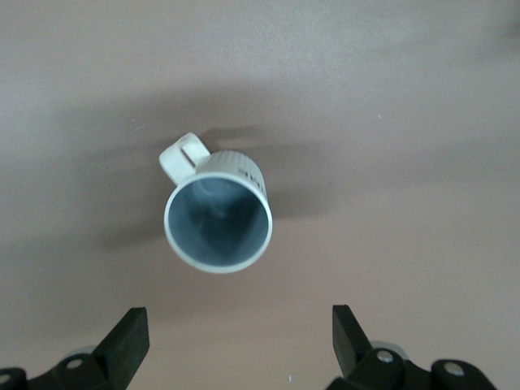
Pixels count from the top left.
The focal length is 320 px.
Prompt: If the gripper were to line up with the cup, would it shift left or right?
Response: My answer: left.

Prompt: Would the cup remain out ahead of the end effector after it moves 0.08m forward?
Response: Yes.

